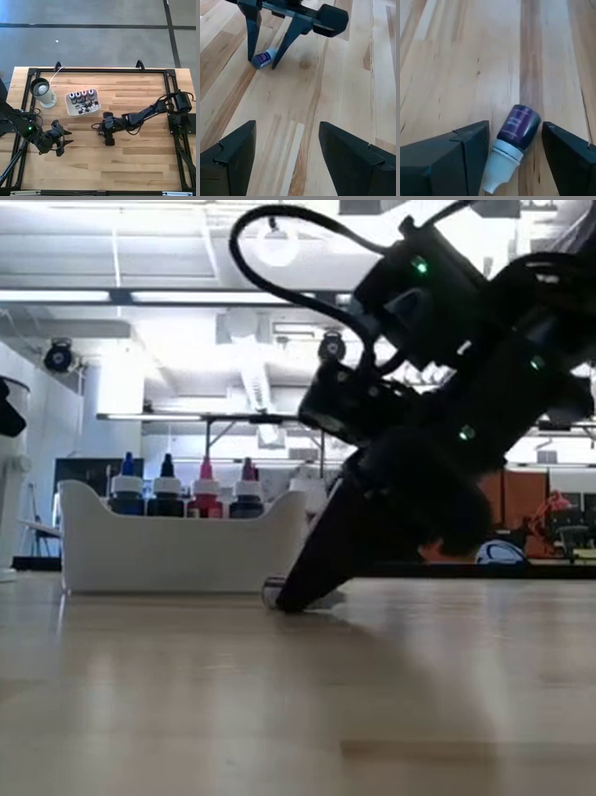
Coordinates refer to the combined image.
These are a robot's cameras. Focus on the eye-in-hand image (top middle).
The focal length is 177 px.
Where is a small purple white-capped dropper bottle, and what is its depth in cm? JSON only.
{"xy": [262, 58], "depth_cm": 25.9}
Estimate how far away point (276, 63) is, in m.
0.270
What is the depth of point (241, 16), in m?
0.336
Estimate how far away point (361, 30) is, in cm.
38.3
